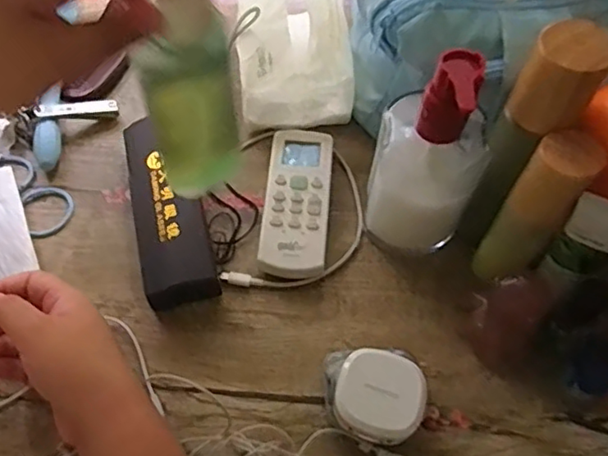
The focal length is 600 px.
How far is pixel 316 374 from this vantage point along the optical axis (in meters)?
0.410

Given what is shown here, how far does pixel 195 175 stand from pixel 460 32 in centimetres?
18.3

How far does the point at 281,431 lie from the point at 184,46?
24.8cm

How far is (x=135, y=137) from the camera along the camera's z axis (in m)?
0.467

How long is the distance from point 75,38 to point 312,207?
24.2cm

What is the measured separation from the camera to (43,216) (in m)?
0.465

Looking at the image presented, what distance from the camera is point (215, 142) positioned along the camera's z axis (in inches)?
14.02

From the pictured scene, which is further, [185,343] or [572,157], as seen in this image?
[185,343]

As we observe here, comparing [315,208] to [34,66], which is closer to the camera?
[34,66]

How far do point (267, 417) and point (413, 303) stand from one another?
0.137m

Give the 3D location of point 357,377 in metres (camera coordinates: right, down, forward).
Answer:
(0.030, 0.090, 0.365)

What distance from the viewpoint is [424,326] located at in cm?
44.0

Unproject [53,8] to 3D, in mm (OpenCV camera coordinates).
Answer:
(-106, -93, 239)

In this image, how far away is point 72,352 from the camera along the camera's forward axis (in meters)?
0.327

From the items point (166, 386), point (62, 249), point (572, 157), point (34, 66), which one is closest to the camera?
point (34, 66)

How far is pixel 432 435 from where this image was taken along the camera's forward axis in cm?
40.1

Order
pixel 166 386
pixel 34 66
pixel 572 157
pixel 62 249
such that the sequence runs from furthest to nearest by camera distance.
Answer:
pixel 62 249 > pixel 166 386 > pixel 572 157 > pixel 34 66

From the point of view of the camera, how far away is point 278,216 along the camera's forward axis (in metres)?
0.454

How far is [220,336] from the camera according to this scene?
1.389 feet

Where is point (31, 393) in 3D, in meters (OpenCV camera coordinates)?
(-0.192, 0.116, 0.393)

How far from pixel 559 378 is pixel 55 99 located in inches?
17.88

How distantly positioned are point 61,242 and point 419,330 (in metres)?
0.281

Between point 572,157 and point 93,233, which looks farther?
point 93,233
